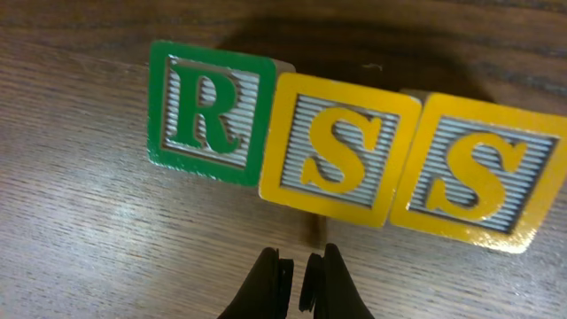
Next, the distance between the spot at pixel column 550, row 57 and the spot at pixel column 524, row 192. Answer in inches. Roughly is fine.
About 2 inches.
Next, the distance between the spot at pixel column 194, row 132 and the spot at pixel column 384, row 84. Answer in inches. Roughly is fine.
About 2 inches.
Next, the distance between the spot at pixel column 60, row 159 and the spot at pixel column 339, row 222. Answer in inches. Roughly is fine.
About 5 inches.
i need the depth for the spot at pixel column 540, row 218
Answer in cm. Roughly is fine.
Somewhere near 6 centimeters.
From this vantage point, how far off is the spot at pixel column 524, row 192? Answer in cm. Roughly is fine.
The camera is 6 centimeters from the spot at pixel column 524, row 192.
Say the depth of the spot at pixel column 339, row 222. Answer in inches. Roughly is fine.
Looks like 4 inches.
